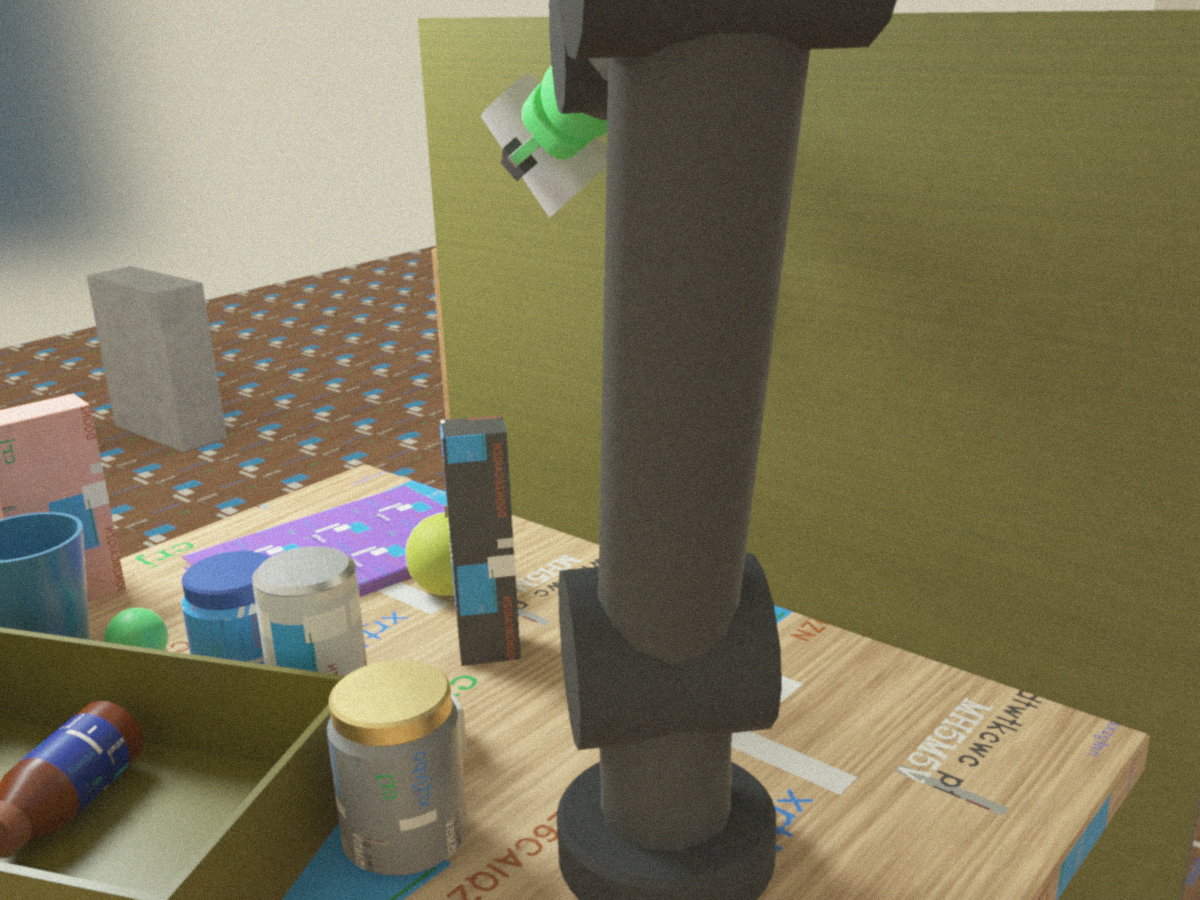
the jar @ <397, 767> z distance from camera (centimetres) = 64.5
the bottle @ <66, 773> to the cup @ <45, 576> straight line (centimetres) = 18.7
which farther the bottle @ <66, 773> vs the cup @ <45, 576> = cup
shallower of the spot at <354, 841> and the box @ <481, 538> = spot at <354, 841>
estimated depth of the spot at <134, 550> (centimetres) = 320.9
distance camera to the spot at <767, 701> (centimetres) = 60.2
